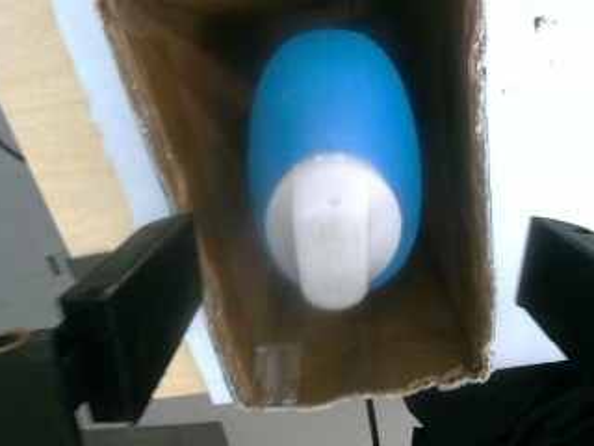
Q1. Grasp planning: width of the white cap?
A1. about 3.2 cm

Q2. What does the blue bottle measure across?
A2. about 5.0 cm

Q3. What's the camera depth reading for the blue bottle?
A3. about 9.8 cm

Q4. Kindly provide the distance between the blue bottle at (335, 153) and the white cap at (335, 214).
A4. about 1.8 cm

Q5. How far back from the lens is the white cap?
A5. about 8.8 cm

